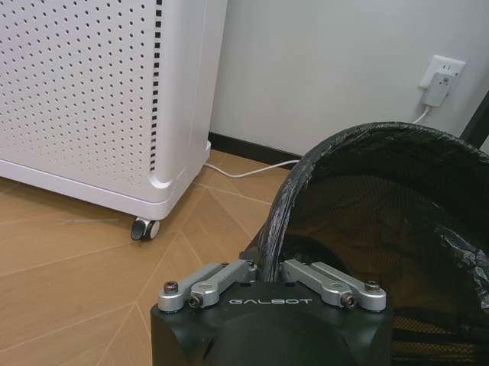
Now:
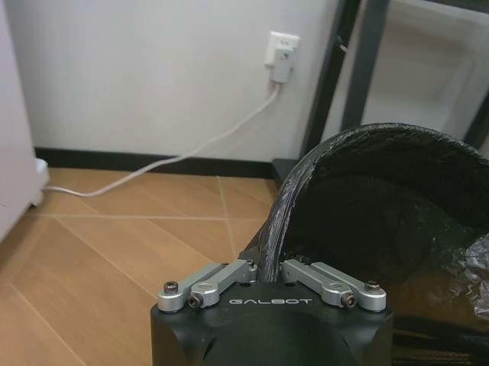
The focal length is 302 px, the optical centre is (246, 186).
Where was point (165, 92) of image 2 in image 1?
[315, 100]
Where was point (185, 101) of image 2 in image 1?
[330, 110]
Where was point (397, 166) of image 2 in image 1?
moved
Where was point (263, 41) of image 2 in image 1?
[424, 64]
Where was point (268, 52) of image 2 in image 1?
[426, 75]
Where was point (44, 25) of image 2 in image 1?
[234, 34]
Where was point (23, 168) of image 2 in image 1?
[201, 146]
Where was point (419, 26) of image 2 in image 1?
out of view
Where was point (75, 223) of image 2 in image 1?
[222, 196]
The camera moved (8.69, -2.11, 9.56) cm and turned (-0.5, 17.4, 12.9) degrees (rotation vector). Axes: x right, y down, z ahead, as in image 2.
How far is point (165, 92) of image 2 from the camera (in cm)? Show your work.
Same point in image 1: (315, 100)
Lens distortion: small
With the camera's turn undone = (315, 100) rotated by (0.5, -17.4, -12.9) degrees = (202, 95)
Shift in x = 202 - 165 = 37 px
Pixels from centre = 202 - 246 = -44 px
Depth = (focal length * move right - pixels from centre * move ahead) / shift = (302 * 8.69 - (-44) * 9.56) / 37 = (2624.38 - (-420.64)) / 37 = 3045.02 / 37 = 82.3 cm
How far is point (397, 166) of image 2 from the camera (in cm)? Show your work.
Same point in image 1: it moved, so can't triangulate
Depth by eye: about 27.0 cm
